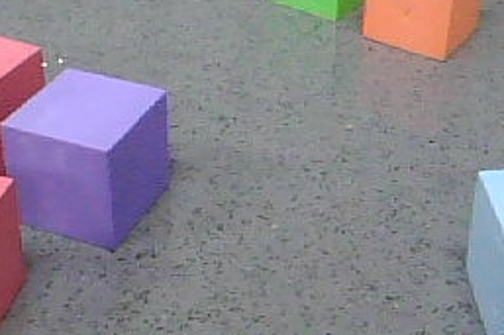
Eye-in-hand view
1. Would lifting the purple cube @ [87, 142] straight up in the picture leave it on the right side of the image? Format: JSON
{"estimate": "no"}
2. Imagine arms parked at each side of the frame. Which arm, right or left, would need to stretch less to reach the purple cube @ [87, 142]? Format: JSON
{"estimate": "left"}
